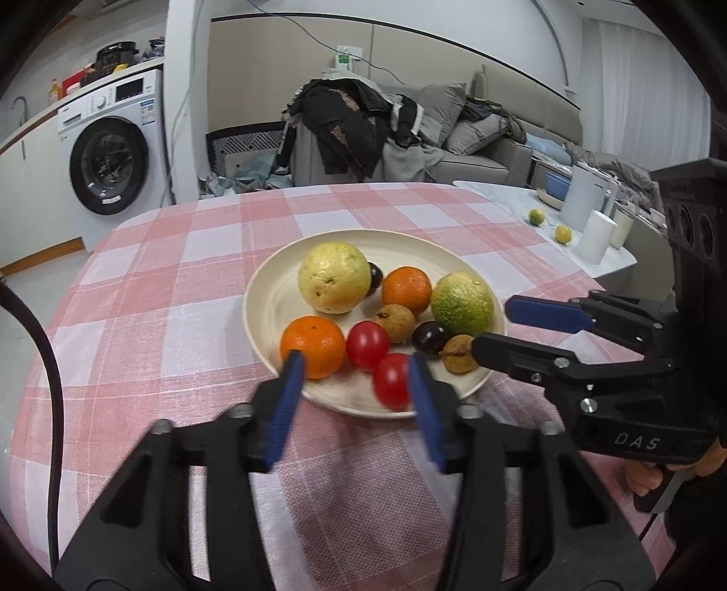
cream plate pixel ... (273, 282)
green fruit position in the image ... (461, 303)
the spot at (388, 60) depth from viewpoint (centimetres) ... 146.7
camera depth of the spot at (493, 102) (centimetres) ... 136.1
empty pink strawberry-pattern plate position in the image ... No empty pink strawberry-pattern plate in this image
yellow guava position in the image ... (334, 277)
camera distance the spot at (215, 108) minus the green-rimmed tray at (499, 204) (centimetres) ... Not in frame
